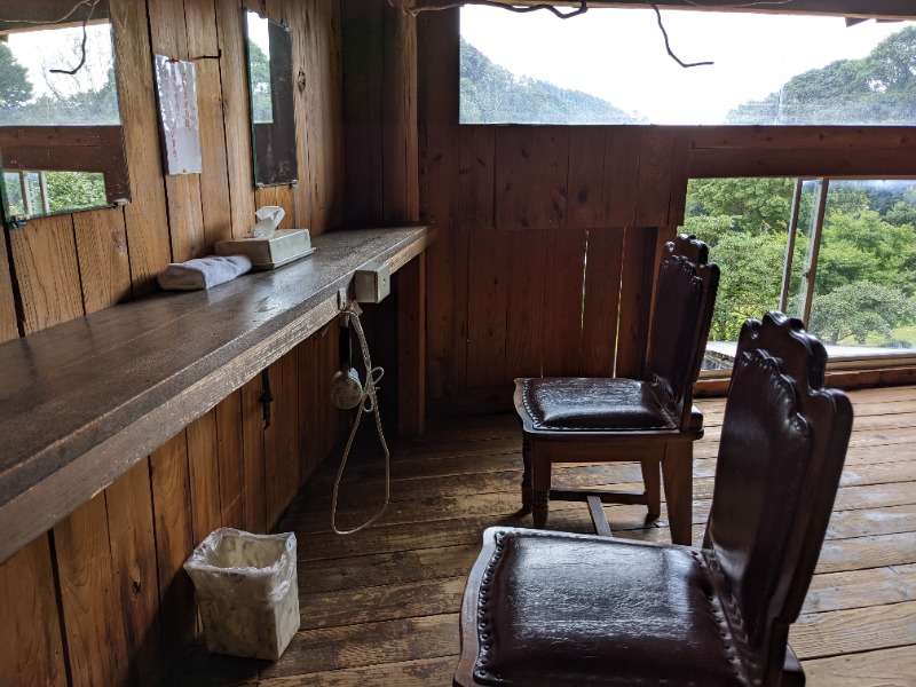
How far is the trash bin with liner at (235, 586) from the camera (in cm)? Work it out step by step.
Edges: (239, 529), (239, 657)
Real size ≈ 30.3 cm
Size in pixels = 657 - 529 = 128 px
Focal length ≈ 720 px
Depth = focal length · real size / size in pixels = 720 · 30.3 / 128 = 170.4 cm
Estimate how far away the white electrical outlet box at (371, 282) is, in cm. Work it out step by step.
Edges: (371, 261), (371, 303)
Real size ≈ 10.7 cm
Size in pixels = 303 - 261 = 42 px
Depth = focal length · real size / size in pixels = 720 · 10.7 / 42 = 183.4 cm
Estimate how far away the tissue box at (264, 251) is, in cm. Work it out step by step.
Edges: (215, 254), (310, 235)
Real size ≈ 23.4 cm
Size in pixels = √((310 - 215)² + (254 - 235)²) = 97 px
Depth = focal length · real size / size in pixels = 720 · 23.4 / 97 = 173.7 cm
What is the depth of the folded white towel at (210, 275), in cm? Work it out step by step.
Edges: (157, 282), (251, 264)
Real size ≈ 19.9 cm
Size in pixels = √((251 - 157)² + (282 - 264)²) = 96 px
Depth = focal length · real size / size in pixels = 720 · 19.9 / 96 = 149.2 cm
